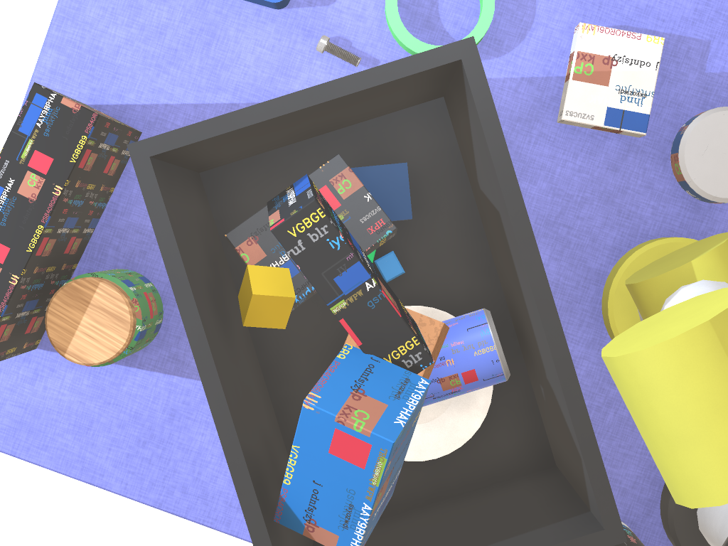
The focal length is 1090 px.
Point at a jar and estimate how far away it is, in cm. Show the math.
Pixel: (104, 316)
Endpoints: (83, 274), (124, 357)
Size in the image = √((124 - 83)² + (357 - 274)²) = 93 px
Physical size ≈ 7.7 cm
Depth = focal length × physical size / size in the image = 1090 × 7.7 / 93 = 90.2 cm
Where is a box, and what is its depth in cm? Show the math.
Pixel: (611, 79)
Endpoints: (601, 130), (620, 30)
Size in the image = √((620 - 601)² + (130 - 30)²) = 102 px
Physical size ≈ 8.9 cm
Depth = focal length × physical size / size in the image = 1090 × 8.9 / 102 = 95.1 cm
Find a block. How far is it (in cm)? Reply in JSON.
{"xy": [388, 188], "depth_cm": 94.9}
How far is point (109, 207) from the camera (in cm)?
100.5
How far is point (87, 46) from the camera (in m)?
1.00
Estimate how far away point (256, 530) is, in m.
0.79
